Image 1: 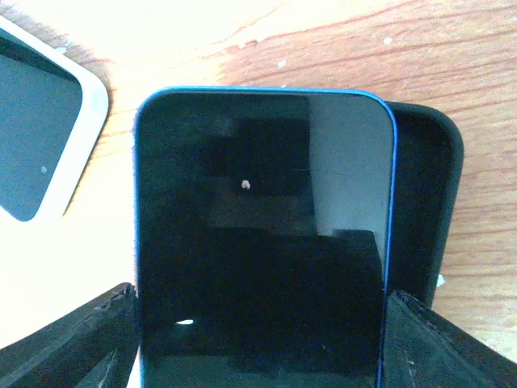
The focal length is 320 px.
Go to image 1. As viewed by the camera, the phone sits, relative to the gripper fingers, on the left.
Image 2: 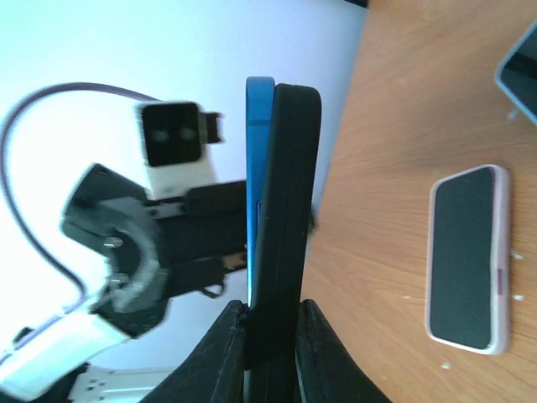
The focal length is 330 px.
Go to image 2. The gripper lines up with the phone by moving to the right.
